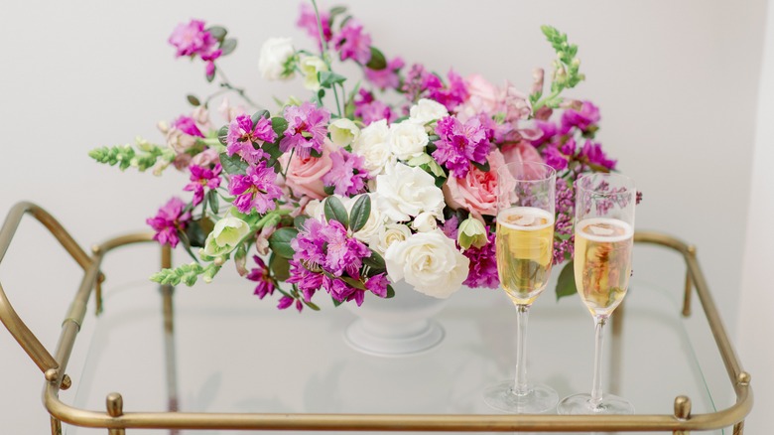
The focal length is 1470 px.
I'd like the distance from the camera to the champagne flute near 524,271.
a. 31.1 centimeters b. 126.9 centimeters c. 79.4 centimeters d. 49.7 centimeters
b. 126.9 centimeters
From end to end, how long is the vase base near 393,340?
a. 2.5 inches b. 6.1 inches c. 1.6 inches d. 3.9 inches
d. 3.9 inches
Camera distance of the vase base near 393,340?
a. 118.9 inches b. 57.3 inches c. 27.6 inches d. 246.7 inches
b. 57.3 inches
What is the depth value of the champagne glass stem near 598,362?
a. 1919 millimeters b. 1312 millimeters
b. 1312 millimeters
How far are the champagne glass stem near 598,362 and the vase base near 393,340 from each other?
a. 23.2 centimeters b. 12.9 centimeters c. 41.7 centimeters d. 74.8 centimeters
a. 23.2 centimeters
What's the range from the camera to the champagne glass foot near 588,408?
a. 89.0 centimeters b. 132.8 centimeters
b. 132.8 centimeters
